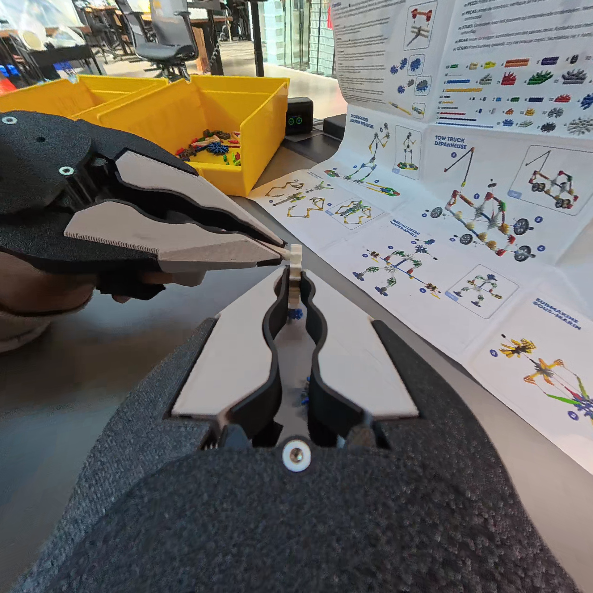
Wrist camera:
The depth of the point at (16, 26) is 161 cm.
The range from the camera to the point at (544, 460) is 17 cm.
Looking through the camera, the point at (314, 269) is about 29 cm away.
